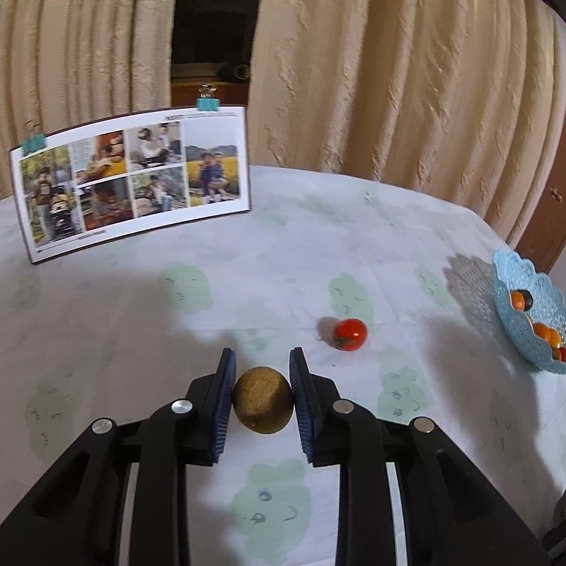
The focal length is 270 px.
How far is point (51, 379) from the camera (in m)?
0.148
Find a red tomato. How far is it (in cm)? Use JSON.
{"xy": [351, 333], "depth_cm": 19.3}
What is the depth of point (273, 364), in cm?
18.8
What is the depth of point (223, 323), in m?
0.211
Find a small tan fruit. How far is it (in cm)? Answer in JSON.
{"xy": [264, 402], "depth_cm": 9.6}
